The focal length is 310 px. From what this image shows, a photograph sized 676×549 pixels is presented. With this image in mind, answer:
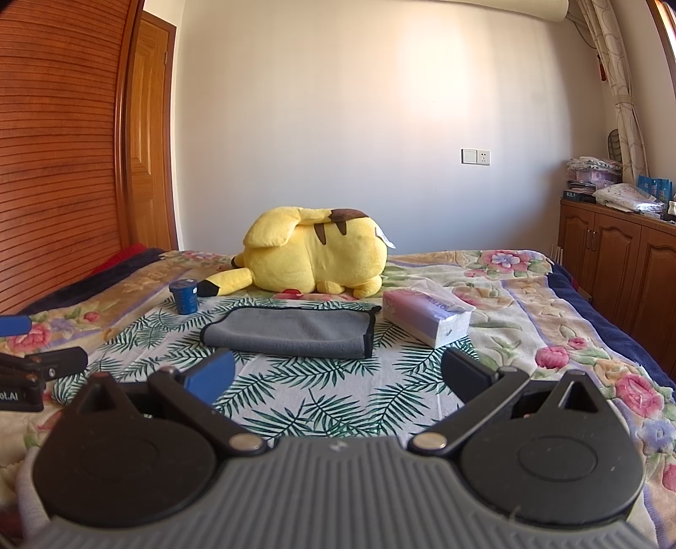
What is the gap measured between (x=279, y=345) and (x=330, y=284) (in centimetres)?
33.1

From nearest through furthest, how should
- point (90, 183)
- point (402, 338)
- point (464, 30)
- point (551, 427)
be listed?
point (551, 427) → point (402, 338) → point (90, 183) → point (464, 30)

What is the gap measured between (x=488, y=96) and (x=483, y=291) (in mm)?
1360

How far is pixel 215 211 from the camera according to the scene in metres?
1.906

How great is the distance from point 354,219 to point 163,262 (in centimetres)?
66.5

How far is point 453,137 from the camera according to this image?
61.16 inches

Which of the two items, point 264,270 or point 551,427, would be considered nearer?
point 551,427

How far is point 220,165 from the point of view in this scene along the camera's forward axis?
5.905 feet

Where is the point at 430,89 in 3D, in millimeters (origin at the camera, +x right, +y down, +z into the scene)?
(513, -1061, 1490)

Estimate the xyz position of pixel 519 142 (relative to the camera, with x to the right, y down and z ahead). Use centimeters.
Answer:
(104.7, -78.0, 148.0)

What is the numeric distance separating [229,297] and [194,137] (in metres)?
1.575

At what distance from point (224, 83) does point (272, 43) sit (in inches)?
15.85

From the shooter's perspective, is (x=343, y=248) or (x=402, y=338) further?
(x=343, y=248)

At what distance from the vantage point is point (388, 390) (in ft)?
1.303

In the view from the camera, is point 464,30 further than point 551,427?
Yes

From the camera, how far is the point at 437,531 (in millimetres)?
34

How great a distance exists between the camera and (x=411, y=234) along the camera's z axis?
176.3cm

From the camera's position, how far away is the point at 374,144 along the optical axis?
164.1cm

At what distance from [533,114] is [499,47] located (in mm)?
467

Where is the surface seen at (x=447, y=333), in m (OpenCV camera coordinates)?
(0.180, 0.095, 0.496)

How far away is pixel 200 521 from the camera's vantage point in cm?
3.4

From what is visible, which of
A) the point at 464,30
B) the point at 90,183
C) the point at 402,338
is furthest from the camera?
the point at 464,30

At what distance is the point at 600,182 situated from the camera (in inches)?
46.18
